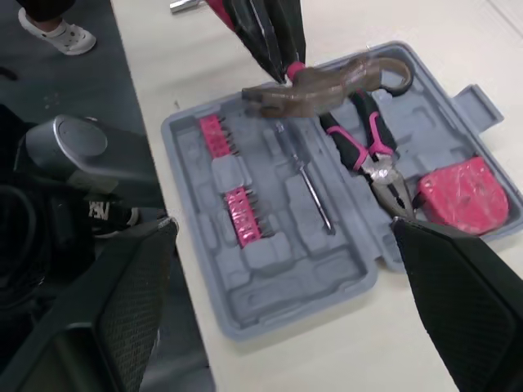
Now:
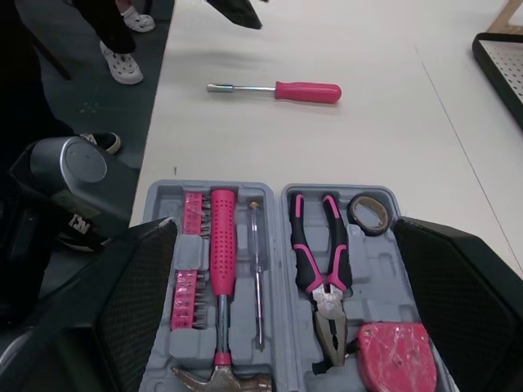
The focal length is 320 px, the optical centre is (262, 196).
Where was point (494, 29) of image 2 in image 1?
out of view
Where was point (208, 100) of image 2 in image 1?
[177, 23]
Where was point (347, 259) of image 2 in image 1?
[384, 124]
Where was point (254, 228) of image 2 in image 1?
[281, 128]
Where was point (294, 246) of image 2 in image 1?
[328, 130]
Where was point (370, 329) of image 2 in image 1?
[430, 179]
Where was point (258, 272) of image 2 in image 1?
[302, 167]
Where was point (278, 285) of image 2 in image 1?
[327, 171]
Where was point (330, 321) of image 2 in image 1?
[389, 186]
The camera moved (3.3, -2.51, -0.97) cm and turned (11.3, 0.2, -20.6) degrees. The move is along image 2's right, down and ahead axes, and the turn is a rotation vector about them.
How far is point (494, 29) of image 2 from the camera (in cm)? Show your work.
Same point in image 1: out of view, so can't triangulate
Depth ≈ 50.9 cm
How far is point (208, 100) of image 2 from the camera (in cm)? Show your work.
Same point in image 1: (177, 23)
Lens distortion: small
Without the rotation = (177, 23) rotated by (-11.3, -0.2, 20.6) degrees = (233, 80)
Shift in x = 233 − 208 = 25 px
Pixels from centre = 233 − 262 = -29 px
Depth = (focal length × move right − pixels from centre × move ahead) / shift = (320 × 3.3 − (-29) × (-0.97)) / 25 = (1056 − 28.13) / 25 = 1027.87 / 25 = 41.1 cm
